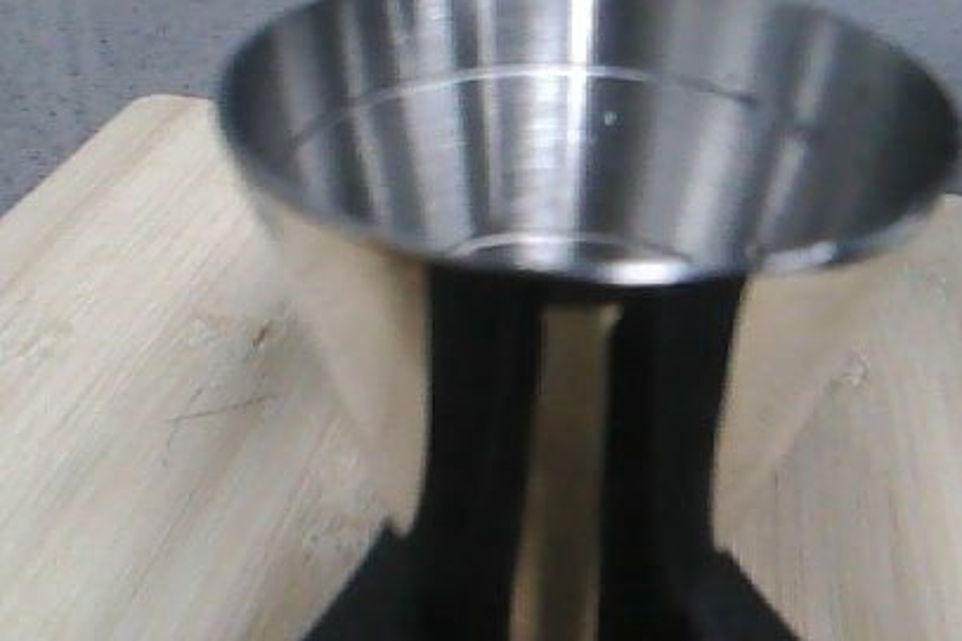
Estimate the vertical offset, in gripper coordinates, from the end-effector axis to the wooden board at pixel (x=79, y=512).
Down: 3.8cm.
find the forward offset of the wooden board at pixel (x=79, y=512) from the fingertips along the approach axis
Roughly 7.3cm.
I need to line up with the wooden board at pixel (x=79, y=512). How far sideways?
Left: 7.7cm.
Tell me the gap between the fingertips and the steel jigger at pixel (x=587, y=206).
Roughly 4.1cm.
